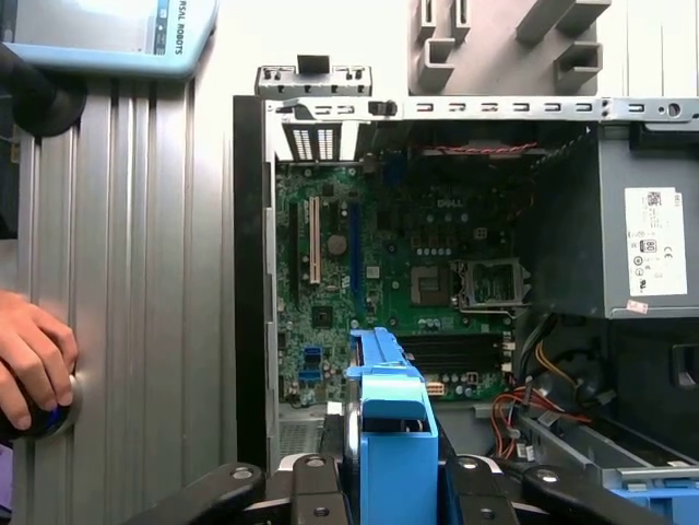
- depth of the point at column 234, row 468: 0.106m
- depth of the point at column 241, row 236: 0.283m
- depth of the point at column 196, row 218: 0.454m
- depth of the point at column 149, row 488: 0.446m
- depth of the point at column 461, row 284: 0.442m
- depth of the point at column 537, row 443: 0.392m
